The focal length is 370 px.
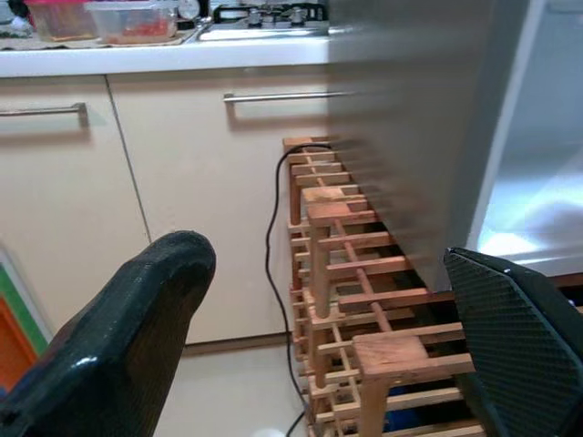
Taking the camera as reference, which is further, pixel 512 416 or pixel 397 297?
pixel 397 297

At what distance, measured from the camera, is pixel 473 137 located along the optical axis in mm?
245

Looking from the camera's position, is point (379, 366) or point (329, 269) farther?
point (329, 269)

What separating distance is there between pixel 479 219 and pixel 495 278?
0.761 feet

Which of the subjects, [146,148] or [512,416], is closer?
[512,416]

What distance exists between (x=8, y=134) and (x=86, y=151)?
0.119 metres

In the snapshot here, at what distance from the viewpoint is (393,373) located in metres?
0.261

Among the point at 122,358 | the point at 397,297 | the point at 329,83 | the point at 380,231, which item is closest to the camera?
the point at 122,358

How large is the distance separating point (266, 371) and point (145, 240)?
466 mm

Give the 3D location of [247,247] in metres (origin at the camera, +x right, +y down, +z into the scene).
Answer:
(-0.098, 0.062, 0.793)

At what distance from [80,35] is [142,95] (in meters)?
0.194

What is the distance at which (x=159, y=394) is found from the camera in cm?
7.4

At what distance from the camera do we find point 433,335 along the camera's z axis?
28.9 centimetres

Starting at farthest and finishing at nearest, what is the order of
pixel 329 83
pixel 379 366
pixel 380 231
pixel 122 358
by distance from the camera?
pixel 329 83 → pixel 380 231 → pixel 379 366 → pixel 122 358

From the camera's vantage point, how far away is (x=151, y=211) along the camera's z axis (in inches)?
28.40

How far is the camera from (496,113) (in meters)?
0.237

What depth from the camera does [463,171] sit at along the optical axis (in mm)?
259

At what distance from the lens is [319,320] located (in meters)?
0.534

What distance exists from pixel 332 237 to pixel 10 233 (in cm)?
65.0

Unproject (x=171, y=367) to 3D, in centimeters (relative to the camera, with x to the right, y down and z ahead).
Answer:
(-2.6, 3.2, 8.0)

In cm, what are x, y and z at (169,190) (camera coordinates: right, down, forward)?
(-23.4, -5.2, 70.2)

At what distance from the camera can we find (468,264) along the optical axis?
92 mm

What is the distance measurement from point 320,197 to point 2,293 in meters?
0.714
